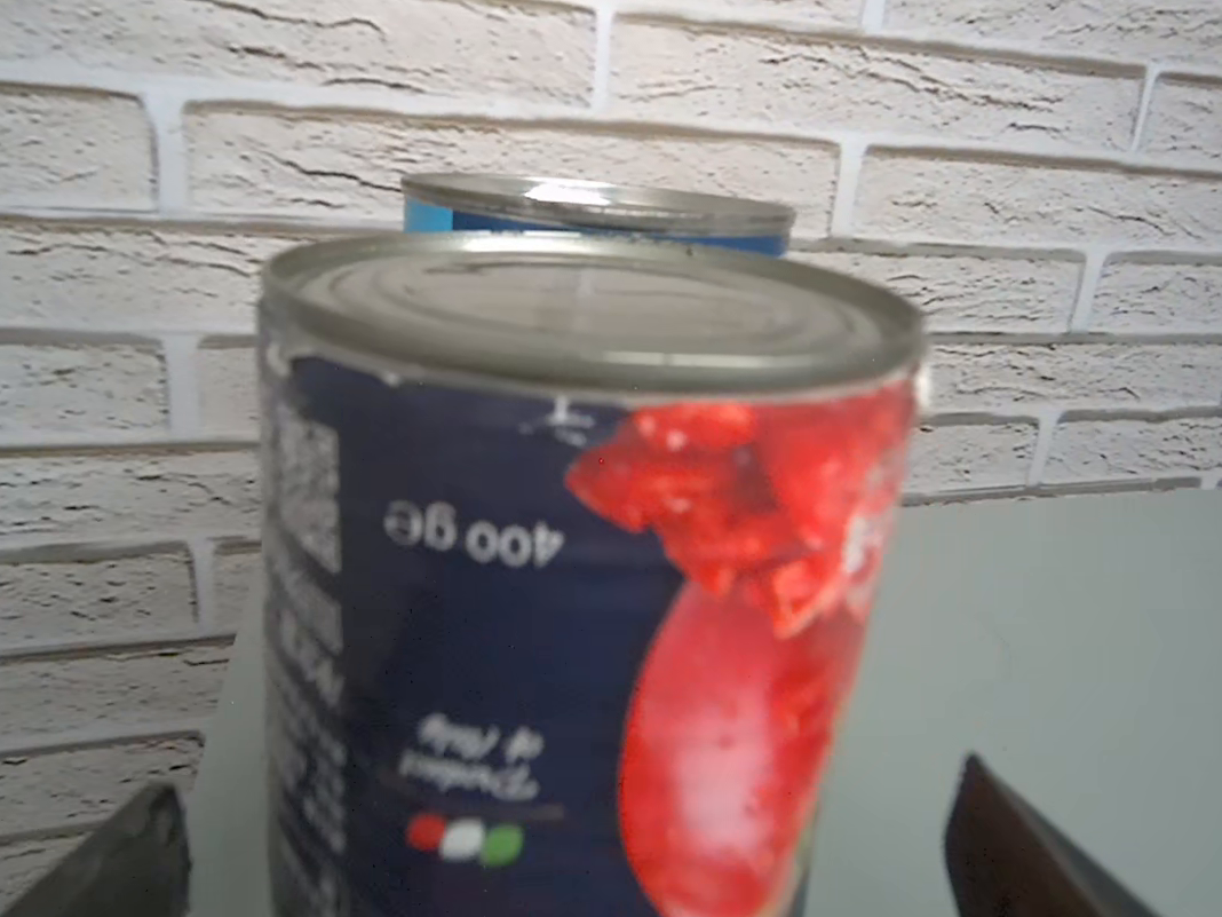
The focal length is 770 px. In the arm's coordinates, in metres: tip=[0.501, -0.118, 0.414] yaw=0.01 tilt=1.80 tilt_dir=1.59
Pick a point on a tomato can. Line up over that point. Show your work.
Tomato can: pixel (586, 436)
Going straight down, the gripper lands: below the image
Gap right in the image ≈ -0.001 m
Gap up in the image ≈ -0.027 m, ignoring height (the point only appears above the landing spot because of the viewpoint)
Image right, in the arm's axes = (cos(yaw), sin(yaw)) = (cos(0.01), sin(0.01)) = (1.000, 0.010)
Image up, in the arm's axes = (-sin(yaw), cos(yaw)) = (-0.010, 1.000)
Move = gap right × image right + gap up × image up = -0.001 × (1.000, 0.010) + (-0.027) × (-0.010, 1.000) = (-0.001, -0.027) m
Target = tip + move = (0.501, -0.118) + (-0.001, -0.027) = (0.500, -0.145) m
Distance to move = √((-0.001)² + (-0.027)²) = 0.027 m
Lined up before moving (within 0.02 m)? 0.027 ≥ 0.02, so no
